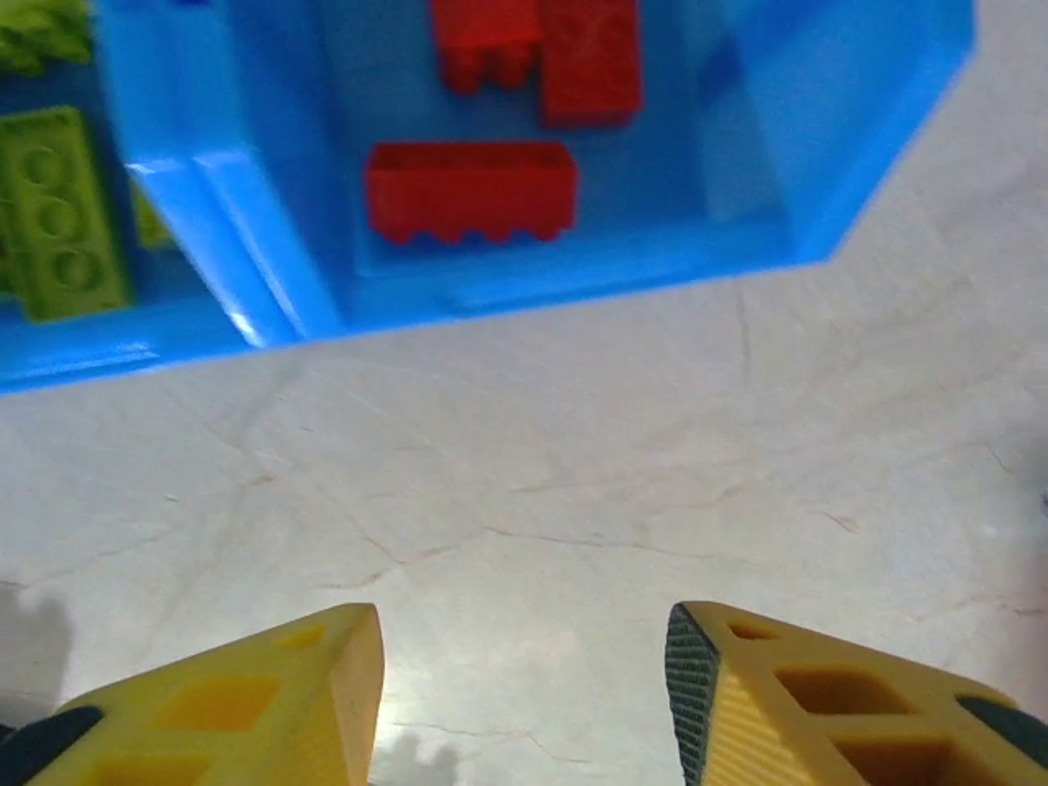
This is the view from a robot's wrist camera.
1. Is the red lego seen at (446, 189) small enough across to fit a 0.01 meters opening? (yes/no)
no
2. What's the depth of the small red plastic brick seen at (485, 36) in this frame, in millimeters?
193 millimeters
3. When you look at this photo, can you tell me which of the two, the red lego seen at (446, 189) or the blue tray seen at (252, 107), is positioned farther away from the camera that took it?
the red lego
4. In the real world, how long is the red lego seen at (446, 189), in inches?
2.5 inches
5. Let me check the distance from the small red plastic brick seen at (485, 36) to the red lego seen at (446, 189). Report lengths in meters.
0.048 meters
